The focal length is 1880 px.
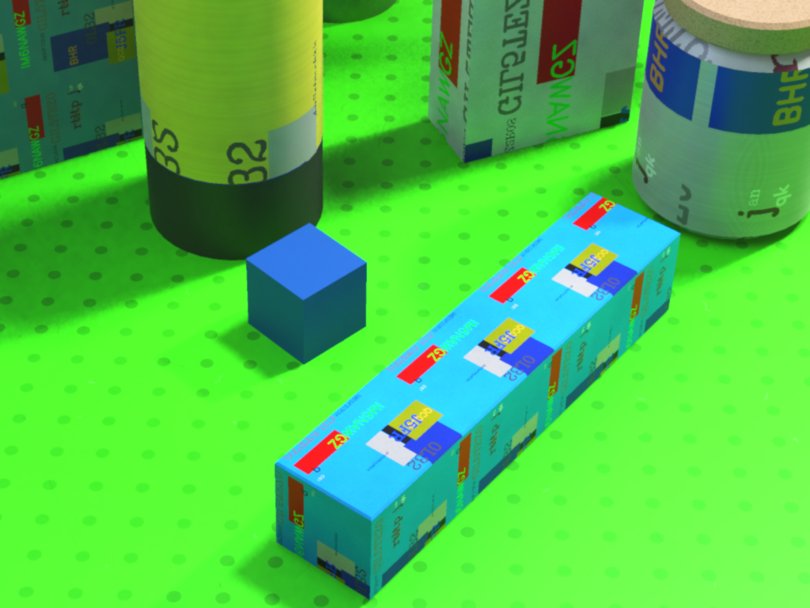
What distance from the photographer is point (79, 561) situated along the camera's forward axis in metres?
0.67

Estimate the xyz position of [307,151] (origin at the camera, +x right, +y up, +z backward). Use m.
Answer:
(-0.041, 0.063, -0.784)

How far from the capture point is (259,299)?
75.4 cm

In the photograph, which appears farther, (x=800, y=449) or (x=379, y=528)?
(x=800, y=449)

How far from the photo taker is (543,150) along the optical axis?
86.6cm

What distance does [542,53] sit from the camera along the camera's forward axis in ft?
2.74

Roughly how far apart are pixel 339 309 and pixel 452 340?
0.07 meters

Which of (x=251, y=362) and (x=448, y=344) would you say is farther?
(x=251, y=362)

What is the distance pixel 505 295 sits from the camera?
722 millimetres

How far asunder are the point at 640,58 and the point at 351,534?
0.37 metres

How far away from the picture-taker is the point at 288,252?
751 mm

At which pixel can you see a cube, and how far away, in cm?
(306,293), 73.2 cm

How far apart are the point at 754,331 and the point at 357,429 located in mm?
197

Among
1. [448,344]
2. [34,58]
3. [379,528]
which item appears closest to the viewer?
[379,528]

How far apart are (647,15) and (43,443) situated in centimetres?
40.8

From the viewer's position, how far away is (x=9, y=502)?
691 mm

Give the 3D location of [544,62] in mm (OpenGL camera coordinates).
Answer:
(62, 107, -839)

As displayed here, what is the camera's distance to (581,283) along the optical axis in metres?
0.73
